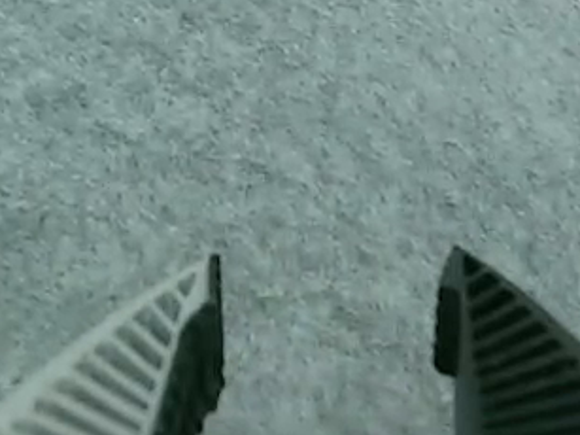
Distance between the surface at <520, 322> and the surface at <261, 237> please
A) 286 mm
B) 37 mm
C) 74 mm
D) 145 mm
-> D
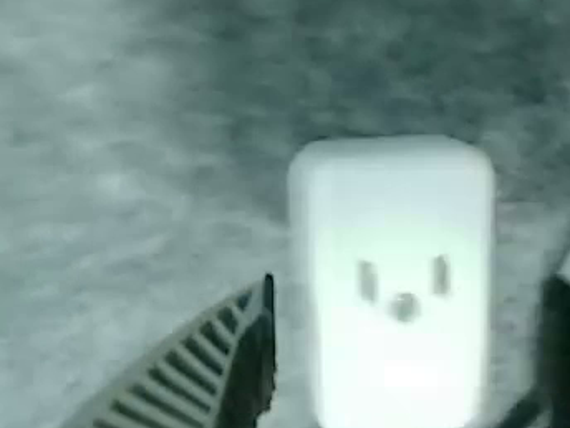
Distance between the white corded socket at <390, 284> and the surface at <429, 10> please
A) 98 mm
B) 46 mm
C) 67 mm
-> B
